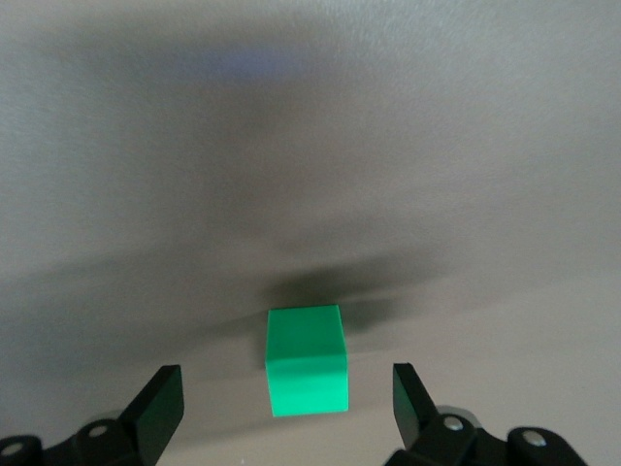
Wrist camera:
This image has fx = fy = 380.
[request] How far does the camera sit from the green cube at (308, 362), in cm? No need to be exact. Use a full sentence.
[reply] In this image, the depth of the green cube at (308, 362) is roughly 16 centimetres.
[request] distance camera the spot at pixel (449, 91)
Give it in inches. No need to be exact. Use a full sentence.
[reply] Along the camera's viewing axis, the spot at pixel (449, 91) is 6 inches out.
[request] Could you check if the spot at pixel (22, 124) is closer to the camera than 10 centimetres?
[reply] No
